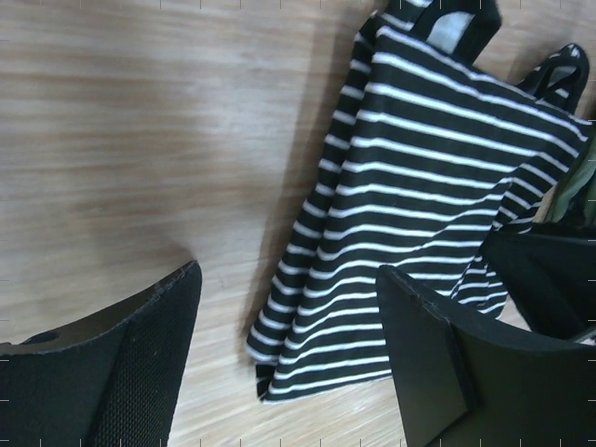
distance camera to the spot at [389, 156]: 15 cm
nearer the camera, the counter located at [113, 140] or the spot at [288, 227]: The counter located at [113, 140]
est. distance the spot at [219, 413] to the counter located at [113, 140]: 15 cm
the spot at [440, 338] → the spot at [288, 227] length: 9 cm
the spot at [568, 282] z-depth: 19 cm
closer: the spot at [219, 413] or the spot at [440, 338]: The spot at [440, 338]
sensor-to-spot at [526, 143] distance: 19 cm
